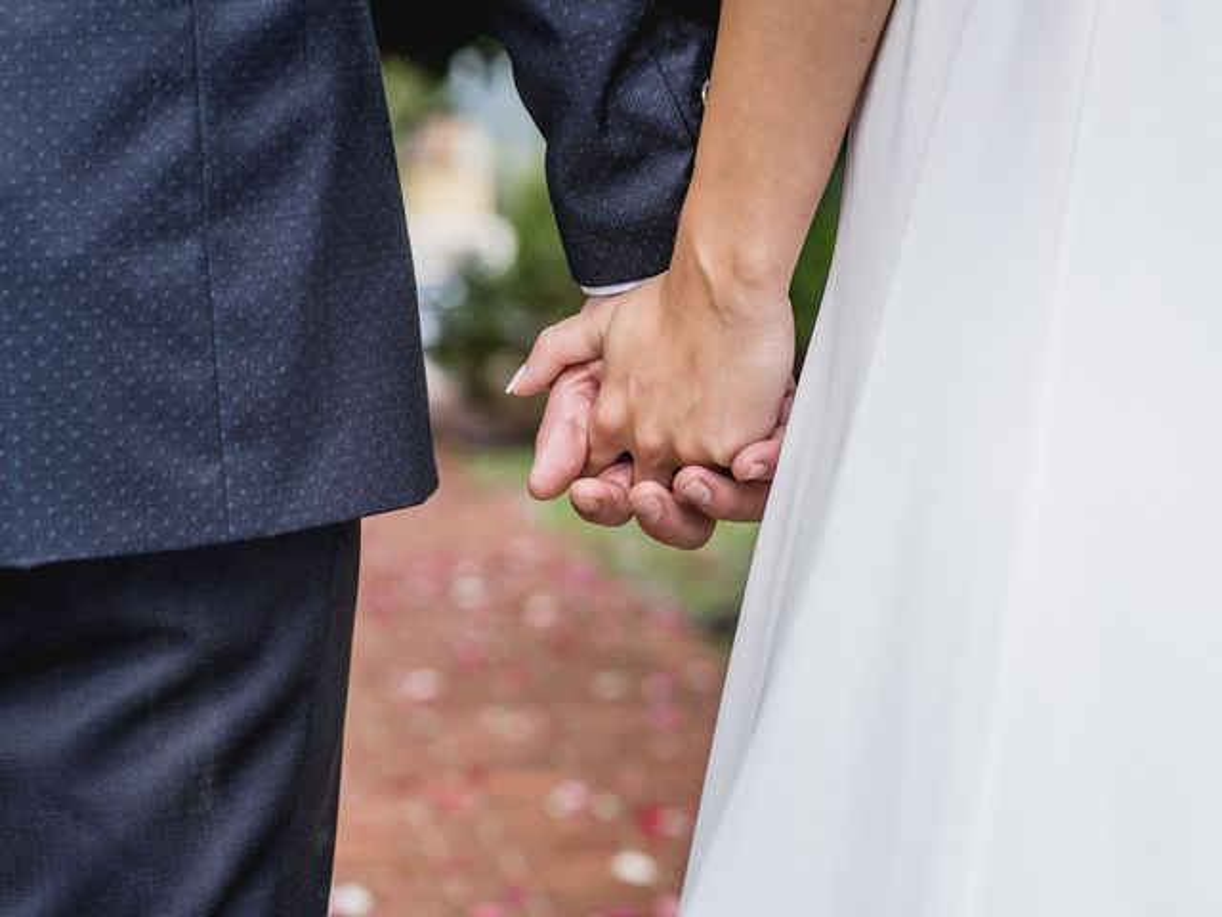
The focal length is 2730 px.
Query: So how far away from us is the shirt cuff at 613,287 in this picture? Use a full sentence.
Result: The depth of the shirt cuff at 613,287 is 1.177 metres.
